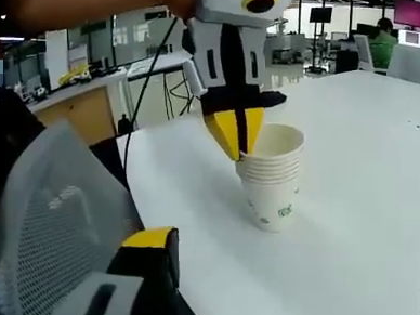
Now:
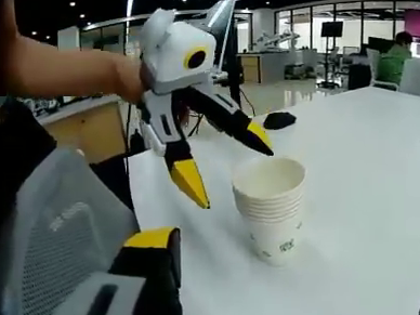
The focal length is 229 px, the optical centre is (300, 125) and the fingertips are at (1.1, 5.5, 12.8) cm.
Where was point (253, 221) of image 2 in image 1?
[254, 183]
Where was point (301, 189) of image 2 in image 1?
[300, 153]
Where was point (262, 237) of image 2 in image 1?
[261, 202]
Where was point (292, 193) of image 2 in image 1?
[292, 155]
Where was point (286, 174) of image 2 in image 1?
[286, 137]
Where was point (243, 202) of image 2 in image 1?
[244, 165]
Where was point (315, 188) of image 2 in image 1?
[308, 160]
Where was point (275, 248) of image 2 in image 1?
[273, 213]
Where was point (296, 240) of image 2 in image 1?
[293, 206]
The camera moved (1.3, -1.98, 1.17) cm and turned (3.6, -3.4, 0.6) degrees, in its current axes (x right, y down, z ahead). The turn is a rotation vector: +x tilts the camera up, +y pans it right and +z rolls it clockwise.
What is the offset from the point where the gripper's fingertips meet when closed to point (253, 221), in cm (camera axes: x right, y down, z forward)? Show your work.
Match in image 1: (254, 183)
Lens distortion: too large to triangulate
Depth ≈ 20.3 cm
Right of the camera ≈ -4.5 cm
Down from the camera ≈ 9.3 cm
Offset = (right, down, depth) - fingertips = (-4.5, 9.3, 20.3) - (1.1, 5.5, 12.8) = (-5.6, 3.8, 7.5) cm
Between the fingers? no
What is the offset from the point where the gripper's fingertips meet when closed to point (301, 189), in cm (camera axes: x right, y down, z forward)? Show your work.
Match in image 1: (300, 153)
Lens distortion: too large to triangulate
Depth ≈ 20.6 cm
Right of the camera ≈ 0.1 cm
Down from the camera ≈ 6.0 cm
Offset = (right, down, depth) - fingertips = (0.1, 6.0, 20.6) - (1.1, 5.5, 12.8) = (-1.0, 0.5, 7.8) cm
Between the fingers? no
